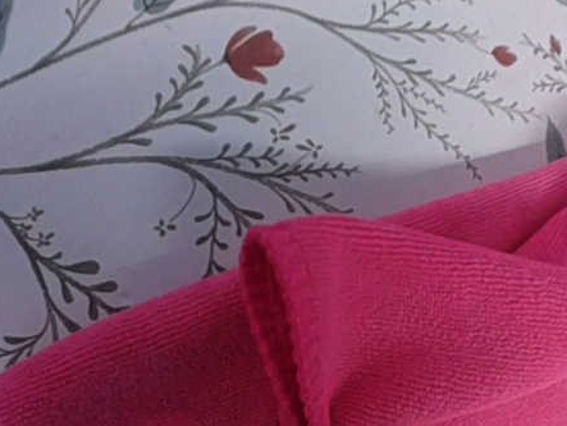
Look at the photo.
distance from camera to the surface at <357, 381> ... 0.086 m.
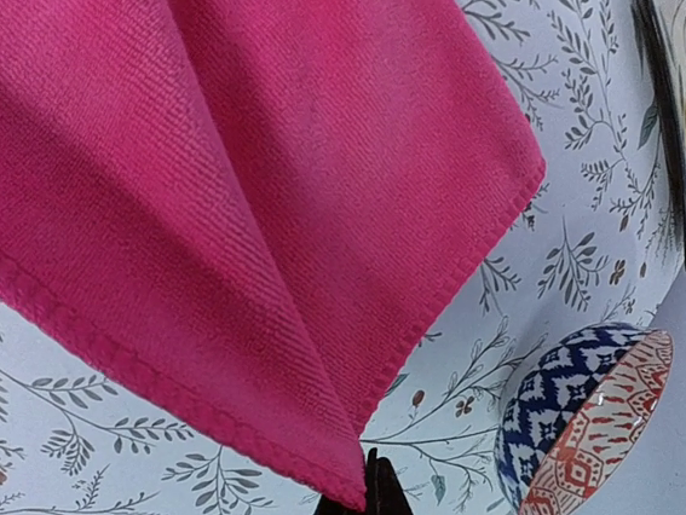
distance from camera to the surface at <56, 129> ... 0.074 m.
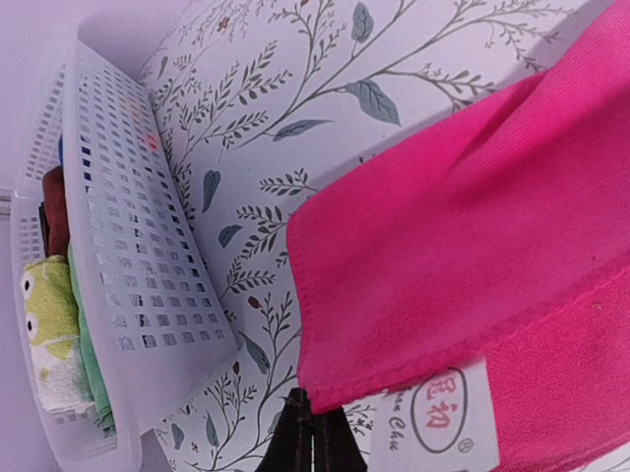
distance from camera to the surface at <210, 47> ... 0.244 m.
